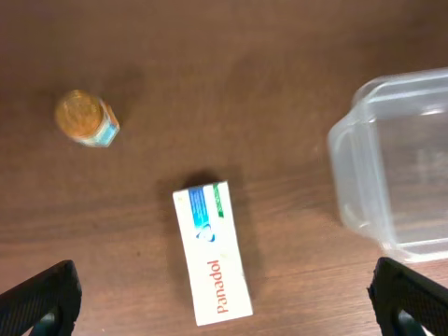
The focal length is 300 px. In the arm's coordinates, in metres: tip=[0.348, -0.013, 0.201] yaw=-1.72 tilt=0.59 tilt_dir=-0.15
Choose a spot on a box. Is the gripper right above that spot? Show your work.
Box: pixel (212, 252)
Spot straight below the gripper: (226, 233)
Gap right in the picture: about -0.013 m
Gap up in the picture: about -0.016 m
Picture right, in the arm's axes = (cos(yaw), sin(yaw)) = (cos(-1.72), sin(-1.72)) = (-0.149, -0.989)
Picture up, in the arm's axes = (-sin(yaw), cos(yaw)) = (0.989, -0.149)
Move = gap right * picture right + gap up * picture up = -0.013 * (-0.149, -0.989) + (-0.016) * (0.989, -0.149) = (-0.014, 0.015) m
Goal = tip + move = (0.348, -0.013) + (-0.014, 0.015) = (0.334, 0.002) m
Length of the move = sqrt((-0.014)^2 + 0.015^2) = 0.021 m
Lined up (within 0.02 m)? 0.021 >= 0.02, so no
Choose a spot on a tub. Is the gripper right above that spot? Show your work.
Tub: pixel (442, 160)
Spot straight below the gripper: (226, 233)
Gap right in the picture: about 0.224 m
Gap up in the picture: about 0.075 m
Picture right, in the arm's axes = (cos(yaw), sin(yaw)) = (cos(-1.72), sin(-1.72)) = (-0.149, -0.989)
Picture up, in the arm's axes = (-sin(yaw), cos(yaw)) = (0.989, -0.149)
Move = gap right * picture right + gap up * picture up = 0.224 * (-0.149, -0.989) + 0.075 * (0.989, -0.149) = (0.041, -0.233) m
Goal = tip + move = (0.348, -0.013) + (0.041, -0.233) = (0.389, -0.246) m
Length of the move = sqrt(0.041^2 + (-0.233)^2) = 0.237 m
Lined up (within 0.02 m)? 0.237 >= 0.02, so no
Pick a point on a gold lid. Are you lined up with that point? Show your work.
Gold lid: pixel (85, 119)
Spot straight below the gripper: (226, 233)
Gap right in the picture: about -0.122 m
Gap up in the picture: about 0.096 m
Picture right, in the arm's axes = (cos(yaw), sin(yaw)) = (cos(-1.72), sin(-1.72)) = (-0.149, -0.989)
Picture up, in the arm's axes = (-sin(yaw), cos(yaw)) = (0.989, -0.149)
Move = gap right * picture right + gap up * picture up = -0.122 * (-0.149, -0.989) + 0.096 * (0.989, -0.149) = (0.113, 0.106) m
Goal = tip + move = (0.348, -0.013) + (0.113, 0.106) = (0.461, 0.093) m
Length of the move = sqrt(0.113^2 + 0.106^2) = 0.155 m
Lined up (within 0.02 m)? 0.155 >= 0.02, so no
